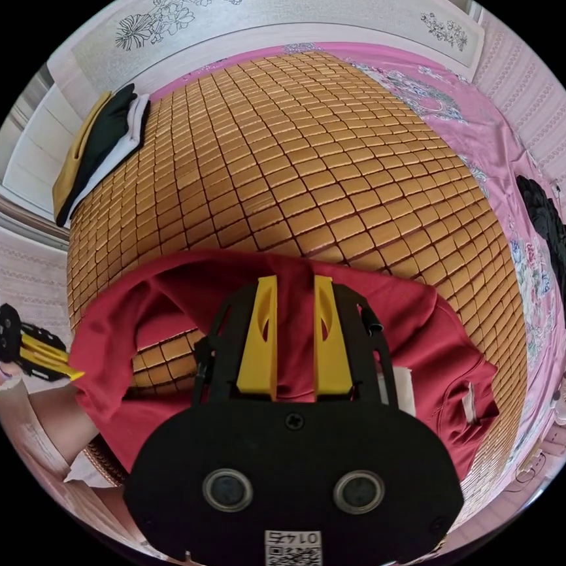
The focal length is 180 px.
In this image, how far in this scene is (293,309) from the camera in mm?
145

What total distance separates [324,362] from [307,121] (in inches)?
11.18

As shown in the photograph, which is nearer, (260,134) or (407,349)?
(407,349)

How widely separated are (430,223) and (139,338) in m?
0.35

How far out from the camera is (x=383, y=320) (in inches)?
5.52

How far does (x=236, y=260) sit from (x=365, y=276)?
10.7cm

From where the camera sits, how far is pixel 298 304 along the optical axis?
0.14 metres

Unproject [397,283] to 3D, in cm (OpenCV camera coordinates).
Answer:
(9.8, 0.1, 13.8)

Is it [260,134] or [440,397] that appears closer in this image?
[440,397]

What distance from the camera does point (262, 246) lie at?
0.554 ft

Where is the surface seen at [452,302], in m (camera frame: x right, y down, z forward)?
(0.181, 0.023, 0.143)

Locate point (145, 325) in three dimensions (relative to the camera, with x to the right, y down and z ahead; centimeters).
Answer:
(-14.3, 4.5, 15.7)

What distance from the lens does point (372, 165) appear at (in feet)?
0.57

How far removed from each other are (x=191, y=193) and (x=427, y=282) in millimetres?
279

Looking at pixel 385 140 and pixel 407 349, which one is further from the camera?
pixel 385 140

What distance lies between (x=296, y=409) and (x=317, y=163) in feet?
0.72

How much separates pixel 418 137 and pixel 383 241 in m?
0.21

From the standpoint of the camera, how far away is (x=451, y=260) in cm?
14.9

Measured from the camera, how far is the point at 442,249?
0.500 feet

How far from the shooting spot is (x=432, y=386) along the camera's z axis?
0.12 metres

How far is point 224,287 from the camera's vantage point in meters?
0.15
